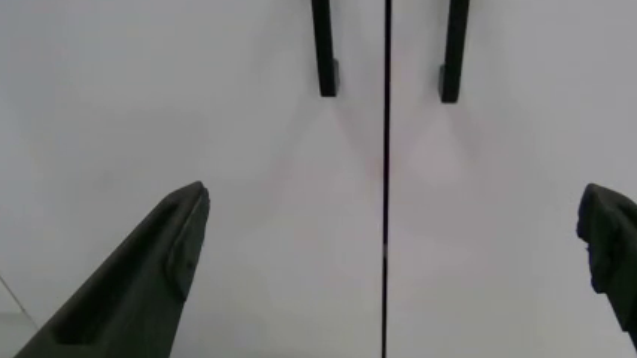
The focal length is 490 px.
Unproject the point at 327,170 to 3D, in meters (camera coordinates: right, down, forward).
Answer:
(0.007, -0.006, 0.360)

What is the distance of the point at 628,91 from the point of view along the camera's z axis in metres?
0.294

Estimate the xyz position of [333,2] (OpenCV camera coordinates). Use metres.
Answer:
(0.009, -0.102, 0.288)

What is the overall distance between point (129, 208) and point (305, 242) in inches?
5.75

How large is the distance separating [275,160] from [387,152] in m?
0.082

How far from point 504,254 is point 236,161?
9.00 inches

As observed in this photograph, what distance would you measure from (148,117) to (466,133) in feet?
0.725

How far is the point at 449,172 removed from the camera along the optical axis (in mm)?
347

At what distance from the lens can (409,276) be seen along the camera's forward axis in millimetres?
417

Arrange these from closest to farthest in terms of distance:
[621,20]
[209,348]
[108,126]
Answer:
[621,20]
[108,126]
[209,348]

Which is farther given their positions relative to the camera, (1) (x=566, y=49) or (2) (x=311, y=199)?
(2) (x=311, y=199)

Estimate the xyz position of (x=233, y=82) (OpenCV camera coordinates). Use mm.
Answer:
(-55, -62, 327)

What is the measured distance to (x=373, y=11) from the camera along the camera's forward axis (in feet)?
0.944

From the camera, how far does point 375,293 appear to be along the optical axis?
435 millimetres

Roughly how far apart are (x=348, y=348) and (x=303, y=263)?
0.132 meters

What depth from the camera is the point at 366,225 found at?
0.387 metres

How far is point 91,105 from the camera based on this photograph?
0.354 meters

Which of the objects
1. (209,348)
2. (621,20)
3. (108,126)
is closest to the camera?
(621,20)

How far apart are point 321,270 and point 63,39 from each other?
255mm

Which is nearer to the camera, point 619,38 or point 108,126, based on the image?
point 619,38

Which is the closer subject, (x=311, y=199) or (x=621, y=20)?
(x=621, y=20)

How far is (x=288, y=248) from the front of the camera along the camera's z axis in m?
0.413

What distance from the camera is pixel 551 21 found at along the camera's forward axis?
0.277 m
